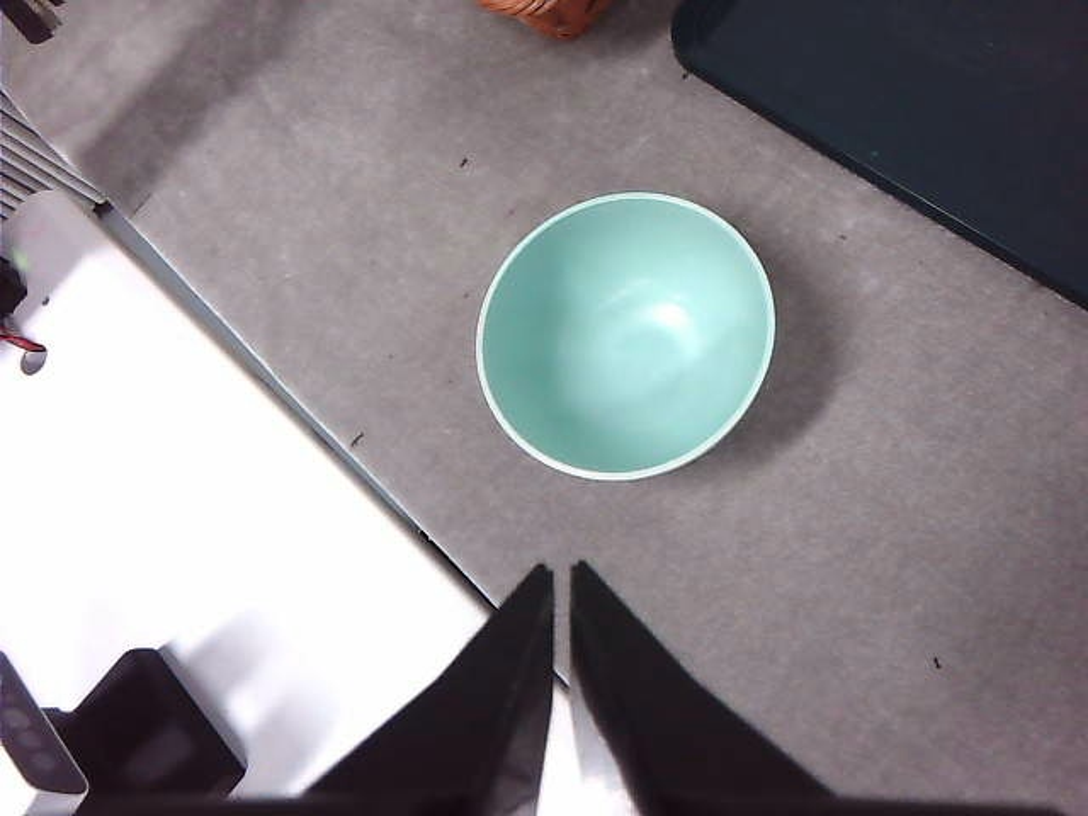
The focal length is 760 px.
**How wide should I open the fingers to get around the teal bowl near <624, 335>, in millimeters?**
Probably around 121 millimeters.

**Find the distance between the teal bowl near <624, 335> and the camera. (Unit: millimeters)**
About 362 millimeters from the camera.

